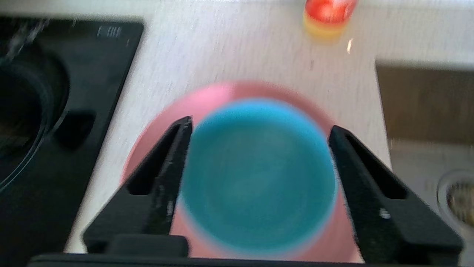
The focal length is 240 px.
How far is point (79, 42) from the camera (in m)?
0.312
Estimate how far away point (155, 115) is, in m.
0.261
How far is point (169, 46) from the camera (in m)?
0.306
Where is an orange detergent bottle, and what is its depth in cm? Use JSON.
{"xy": [326, 16], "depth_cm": 25.9}
